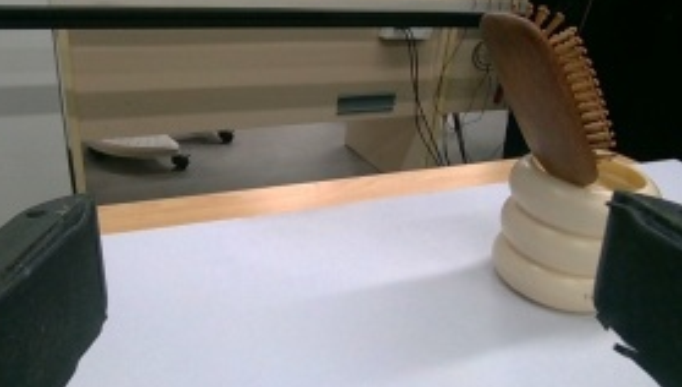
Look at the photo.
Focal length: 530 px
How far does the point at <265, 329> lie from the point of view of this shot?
Around 35.9 cm.
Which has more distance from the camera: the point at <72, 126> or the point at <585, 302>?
My answer is the point at <72, 126>.
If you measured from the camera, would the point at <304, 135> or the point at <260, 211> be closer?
The point at <260, 211>, I think.
